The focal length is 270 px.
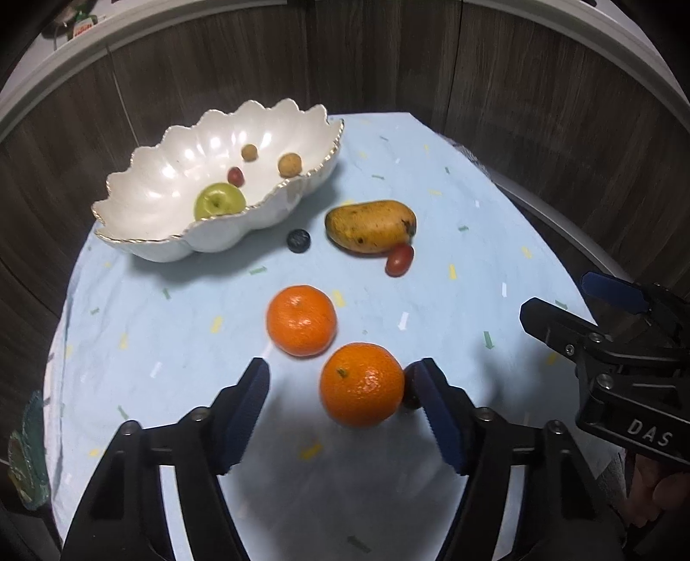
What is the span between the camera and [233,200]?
7.83 inches

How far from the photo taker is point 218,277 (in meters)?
0.208

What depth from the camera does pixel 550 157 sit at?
0.936 ft

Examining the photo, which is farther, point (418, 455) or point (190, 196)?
point (190, 196)

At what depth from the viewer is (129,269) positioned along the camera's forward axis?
0.699 ft

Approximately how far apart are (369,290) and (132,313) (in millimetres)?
213

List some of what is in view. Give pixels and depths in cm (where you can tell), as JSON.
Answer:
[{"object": "dark blueberry", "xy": [298, 240], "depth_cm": 21.6}, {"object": "pale blue cloth", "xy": [453, 241], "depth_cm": 22.2}, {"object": "green apple", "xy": [218, 201], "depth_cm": 19.4}, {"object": "red grape tomato", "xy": [398, 258], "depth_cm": 19.9}, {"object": "white scalloped gold-rimmed bowl", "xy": [142, 241], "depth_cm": 14.3}, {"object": "small dark fruit", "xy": [411, 398]}]

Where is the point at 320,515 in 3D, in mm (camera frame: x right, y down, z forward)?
(-12, 127, 111)

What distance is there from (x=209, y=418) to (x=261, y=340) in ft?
0.356

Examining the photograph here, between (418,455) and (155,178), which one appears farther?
(155,178)

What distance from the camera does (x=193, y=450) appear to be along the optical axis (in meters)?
0.054

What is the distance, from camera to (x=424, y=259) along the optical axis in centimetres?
21.2

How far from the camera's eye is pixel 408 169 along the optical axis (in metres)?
0.289

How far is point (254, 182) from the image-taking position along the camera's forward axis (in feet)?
0.891

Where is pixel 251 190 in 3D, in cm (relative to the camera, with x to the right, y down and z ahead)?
(-9.8, -11.3, 26.3)

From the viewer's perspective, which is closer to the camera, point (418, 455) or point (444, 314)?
point (418, 455)

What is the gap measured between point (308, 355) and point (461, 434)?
0.119 meters

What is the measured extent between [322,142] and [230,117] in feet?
0.564
